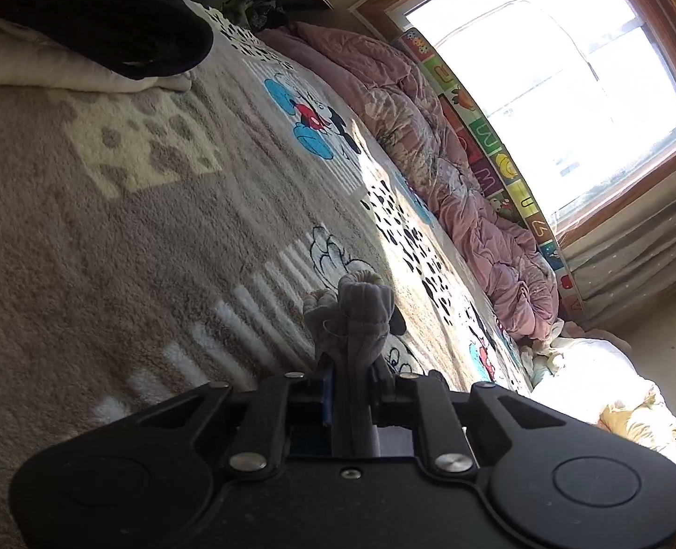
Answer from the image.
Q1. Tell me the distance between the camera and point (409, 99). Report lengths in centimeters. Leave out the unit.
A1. 117.5

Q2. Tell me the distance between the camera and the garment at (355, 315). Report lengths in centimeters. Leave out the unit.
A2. 13.0

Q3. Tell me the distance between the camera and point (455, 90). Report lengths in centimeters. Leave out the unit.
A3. 130.0

